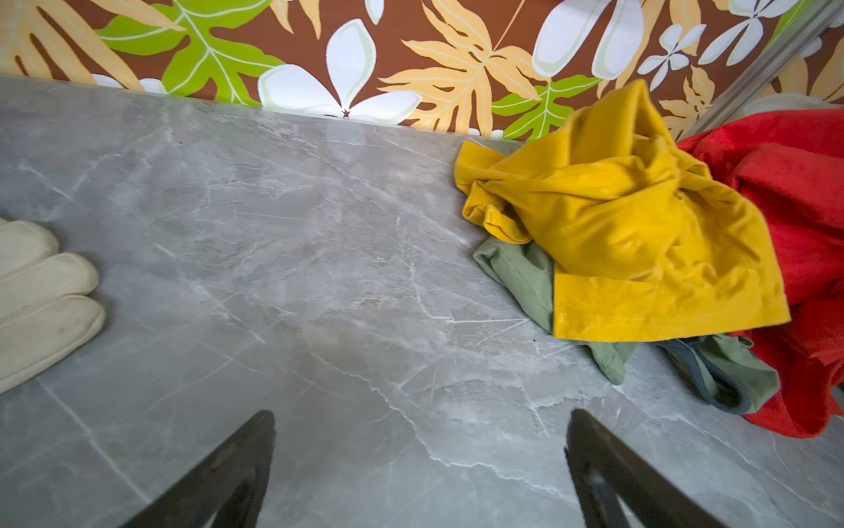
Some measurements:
Assuming x increases rightward, does the olive green cloth located at (734, 380) have a smaller x-coordinate than the image's centre pixel?
no
Would the test x > width / 2 evaluate to true for the mustard-yellow cloth located at (657, 243)?
yes
